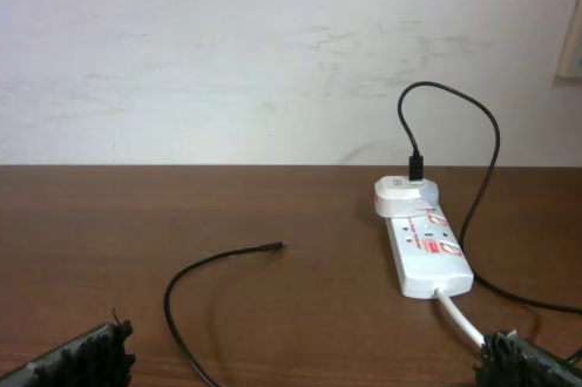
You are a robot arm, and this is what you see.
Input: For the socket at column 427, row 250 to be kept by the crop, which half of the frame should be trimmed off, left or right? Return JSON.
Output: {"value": "left"}
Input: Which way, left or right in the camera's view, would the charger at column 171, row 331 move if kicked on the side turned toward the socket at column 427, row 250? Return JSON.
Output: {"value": "left"}
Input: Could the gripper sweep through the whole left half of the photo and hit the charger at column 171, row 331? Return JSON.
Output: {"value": "yes"}
